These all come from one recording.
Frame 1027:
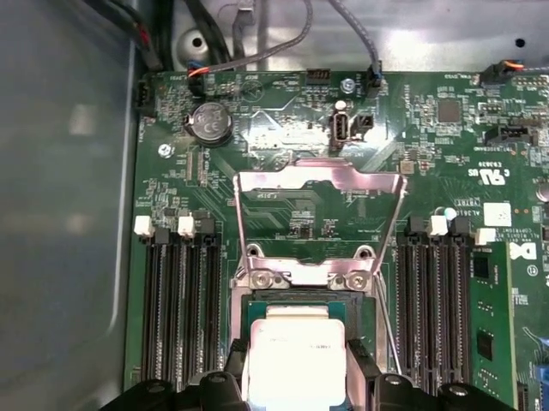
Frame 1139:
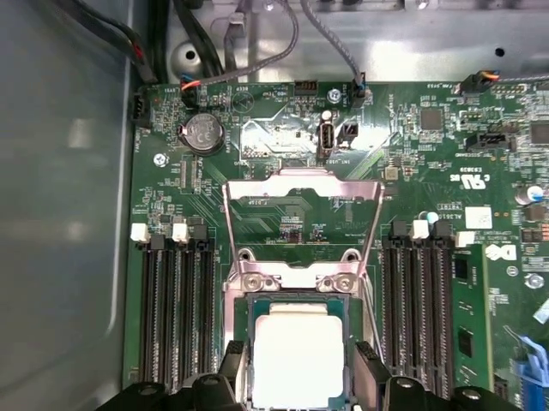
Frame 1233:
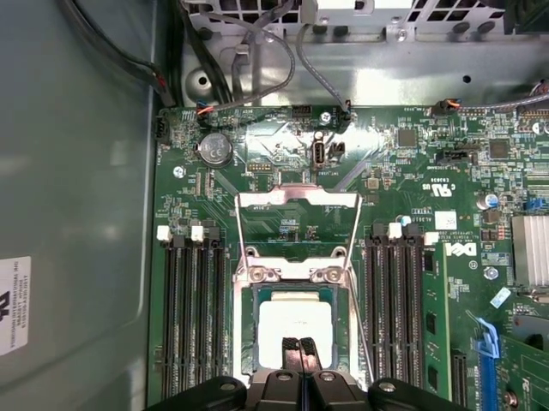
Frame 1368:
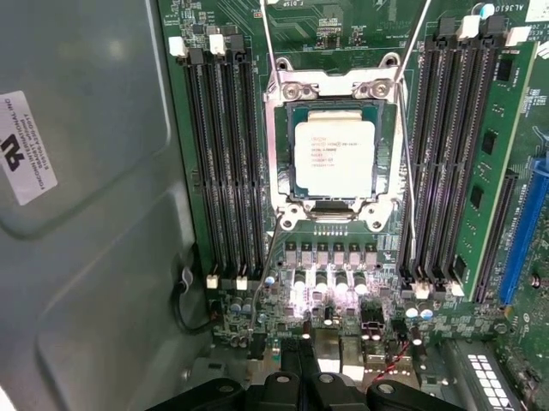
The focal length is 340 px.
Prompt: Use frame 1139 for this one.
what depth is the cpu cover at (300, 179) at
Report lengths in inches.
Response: 5.1 inches

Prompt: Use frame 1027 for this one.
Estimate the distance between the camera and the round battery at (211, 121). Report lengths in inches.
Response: 6.8 inches

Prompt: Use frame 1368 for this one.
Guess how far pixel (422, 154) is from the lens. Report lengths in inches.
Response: 7.4 inches

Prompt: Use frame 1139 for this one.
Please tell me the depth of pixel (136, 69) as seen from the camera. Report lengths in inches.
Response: 7.4 inches

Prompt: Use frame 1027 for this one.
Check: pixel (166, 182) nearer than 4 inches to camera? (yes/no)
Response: No

